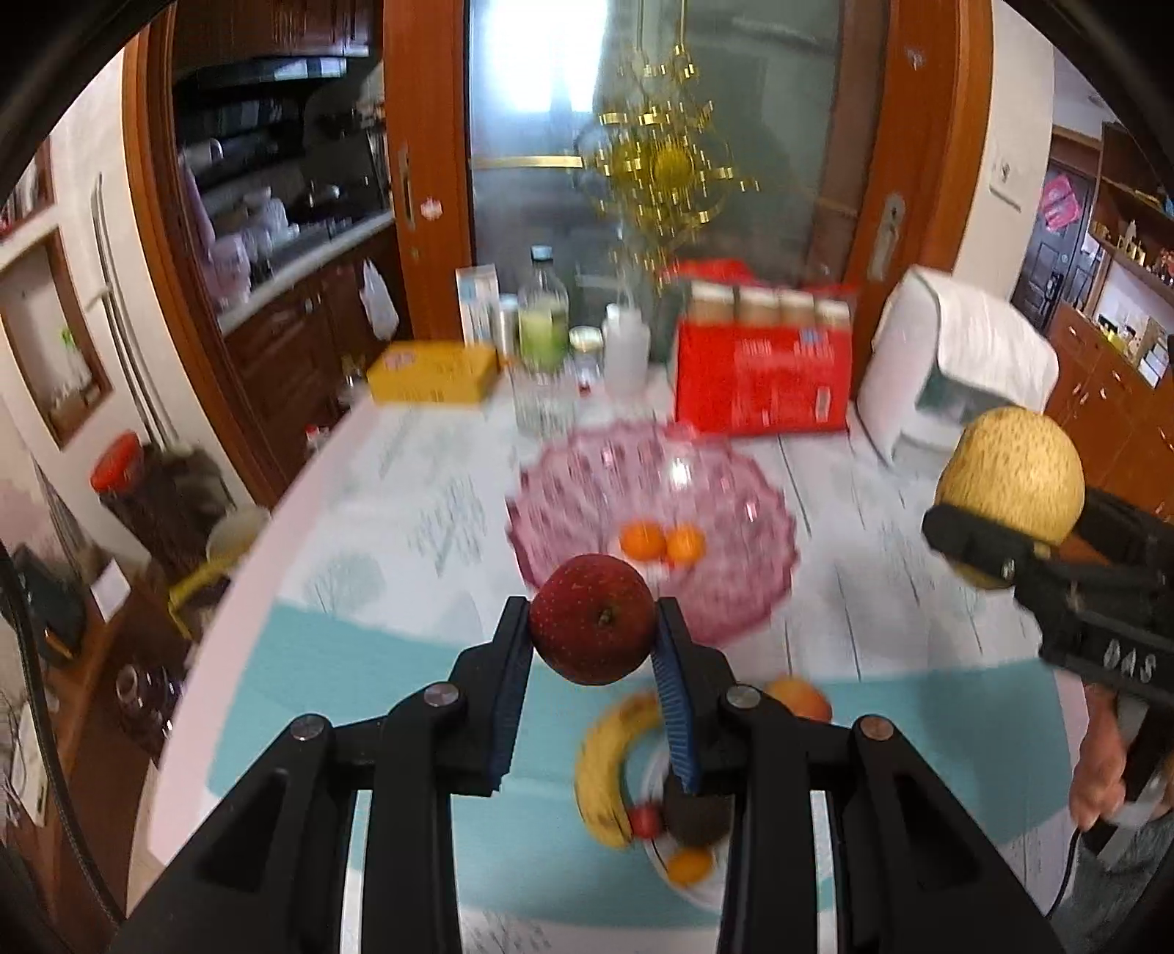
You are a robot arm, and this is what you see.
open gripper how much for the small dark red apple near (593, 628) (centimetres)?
about 3.2 cm
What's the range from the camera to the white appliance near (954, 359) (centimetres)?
about 40.1 cm
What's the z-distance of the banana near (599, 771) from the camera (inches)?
about 11.4 in
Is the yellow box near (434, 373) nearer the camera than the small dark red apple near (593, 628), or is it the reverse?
the small dark red apple
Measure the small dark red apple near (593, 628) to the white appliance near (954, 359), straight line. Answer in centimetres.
about 58.5 cm
